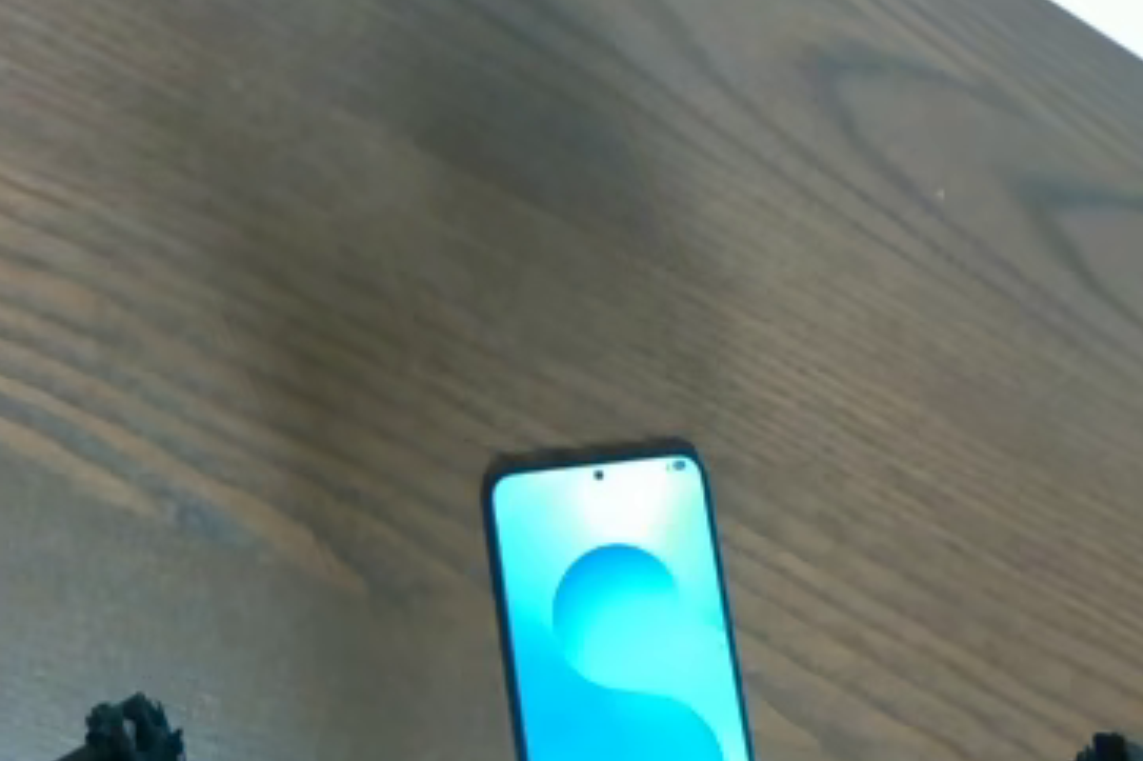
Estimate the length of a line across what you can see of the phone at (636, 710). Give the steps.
Real size: about 7.4 cm
Endpoints: (515, 730), (740, 694)
Apparent size = sqrt((740 - 515)^2 + (730 - 694)^2) = 228 px
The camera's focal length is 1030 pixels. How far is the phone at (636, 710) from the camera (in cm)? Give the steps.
Depth = focal length * real size / apparent size = 1030 * 7.4 / 228 = 33.4 cm
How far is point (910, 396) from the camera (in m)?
0.393
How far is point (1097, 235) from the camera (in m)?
0.447
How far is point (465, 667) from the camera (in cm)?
31.2
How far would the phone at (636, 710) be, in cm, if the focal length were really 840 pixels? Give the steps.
Depth = focal length * real size / apparent size = 840 * 7.4 / 228 = 27.3 cm
